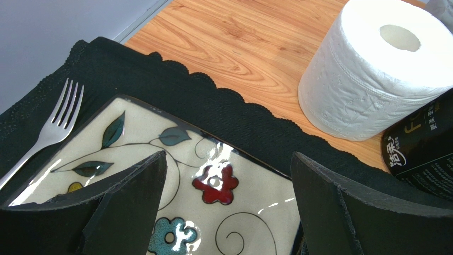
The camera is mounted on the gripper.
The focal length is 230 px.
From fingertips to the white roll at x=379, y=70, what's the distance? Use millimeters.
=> I'd put it at 137 mm.
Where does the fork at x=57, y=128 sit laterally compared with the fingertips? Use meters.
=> Roughly 0.17 m left.
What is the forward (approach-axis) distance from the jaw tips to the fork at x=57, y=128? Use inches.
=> I'd say 2 in.
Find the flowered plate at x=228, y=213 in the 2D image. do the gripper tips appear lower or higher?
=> The gripper tips are higher in the 2D image.
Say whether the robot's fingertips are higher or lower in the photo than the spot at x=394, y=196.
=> The robot's fingertips are higher in the photo.
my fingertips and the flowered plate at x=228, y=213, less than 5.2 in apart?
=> Yes.
